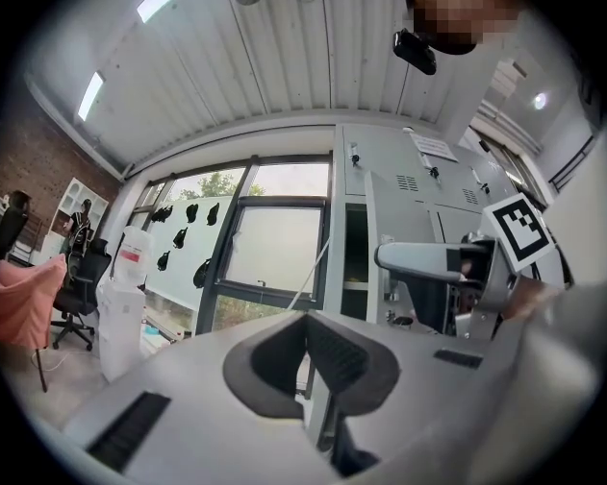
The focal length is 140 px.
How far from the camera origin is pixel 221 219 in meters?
1.391

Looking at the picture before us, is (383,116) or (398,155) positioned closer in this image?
(398,155)

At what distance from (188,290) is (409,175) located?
183.3cm

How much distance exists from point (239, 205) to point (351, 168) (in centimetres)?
121.6

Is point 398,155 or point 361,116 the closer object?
point 398,155

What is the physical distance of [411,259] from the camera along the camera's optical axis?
0.370 feet

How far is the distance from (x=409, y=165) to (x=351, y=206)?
0.298 meters

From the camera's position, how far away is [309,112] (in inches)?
47.59

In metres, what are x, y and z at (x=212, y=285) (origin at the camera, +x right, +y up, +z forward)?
(-0.760, -0.364, 1.065)

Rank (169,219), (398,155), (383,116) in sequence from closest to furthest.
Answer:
(398,155) < (383,116) < (169,219)

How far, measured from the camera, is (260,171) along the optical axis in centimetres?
162.4

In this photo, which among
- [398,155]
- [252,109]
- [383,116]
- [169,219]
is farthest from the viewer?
[169,219]

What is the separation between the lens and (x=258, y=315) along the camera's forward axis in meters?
1.046

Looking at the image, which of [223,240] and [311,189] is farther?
[311,189]

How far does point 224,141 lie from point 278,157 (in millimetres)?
717

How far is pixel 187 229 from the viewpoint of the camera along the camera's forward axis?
4.695 ft

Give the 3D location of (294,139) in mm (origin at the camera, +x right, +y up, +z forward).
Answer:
(-94, 1113, 1359)

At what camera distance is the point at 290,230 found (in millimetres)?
1210

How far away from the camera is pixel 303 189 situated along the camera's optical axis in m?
1.397

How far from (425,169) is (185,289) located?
196.0cm

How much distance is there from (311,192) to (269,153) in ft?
2.595

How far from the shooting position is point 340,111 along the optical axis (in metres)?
1.168

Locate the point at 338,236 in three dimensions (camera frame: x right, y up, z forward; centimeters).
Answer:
(8.7, 1.4, 35.6)
